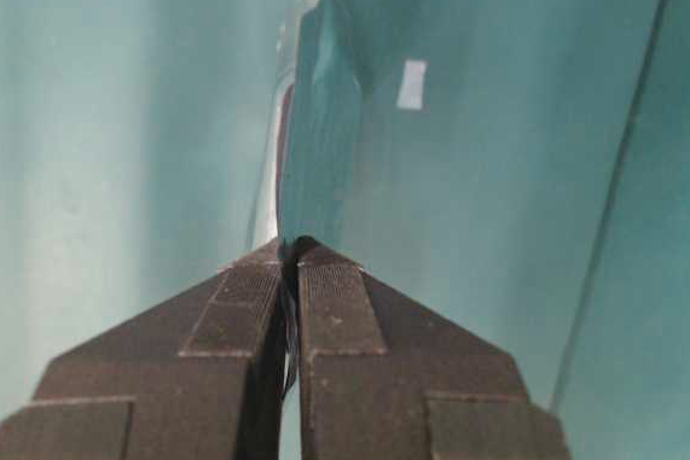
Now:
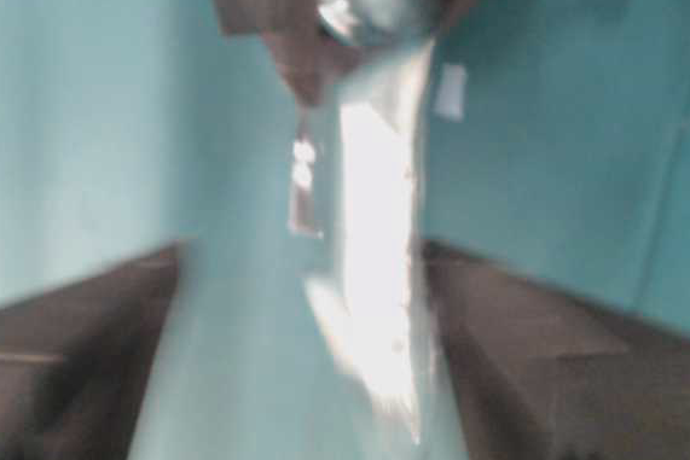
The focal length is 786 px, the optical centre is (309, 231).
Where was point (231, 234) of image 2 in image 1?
[203, 215]
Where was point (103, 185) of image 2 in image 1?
[81, 166]
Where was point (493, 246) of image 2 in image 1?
[451, 232]
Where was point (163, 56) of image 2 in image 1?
[139, 45]
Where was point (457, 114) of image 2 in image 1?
[418, 106]
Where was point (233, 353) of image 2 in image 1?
hidden
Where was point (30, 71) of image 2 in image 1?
[12, 57]
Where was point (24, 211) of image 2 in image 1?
[7, 190]
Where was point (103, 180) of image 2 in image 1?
[81, 162]
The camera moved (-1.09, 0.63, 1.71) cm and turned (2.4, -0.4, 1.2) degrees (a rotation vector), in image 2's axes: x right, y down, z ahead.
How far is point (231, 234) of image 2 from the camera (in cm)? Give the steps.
Match in image 1: (203, 215)
Lens distortion: small
Without the rotation = (203, 215) rotated by (-2.4, 0.4, -1.2) degrees = (209, 250)
Parallax in x = 209 - 231 = -22 px
Pixels from centre = 209 - 309 = -100 px
Depth = (focal length * move right - pixels from centre * move ahead) / parallax = (786 * (-1.09) - (-100) * 1.71) / (-22) = (-856.74 - (-171)) / (-22) = -685.74 / (-22) = 31.2 cm
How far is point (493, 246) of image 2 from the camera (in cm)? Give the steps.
Match in image 1: (451, 232)
Lens distortion: small
Without the rotation = (451, 232) rotated by (-2.4, 0.4, -1.2) degrees = (457, 262)
Parallax in x = 457 - 493 = -36 px
Pixels from centre = 457 - 309 = 148 px
Depth = (focal length * move right - pixels from centre * move ahead) / parallax = (786 * (-1.09) - 148 * 1.71) / (-36) = (-856.74 - 253.08) / (-36) = -1109.82 / (-36) = 30.8 cm
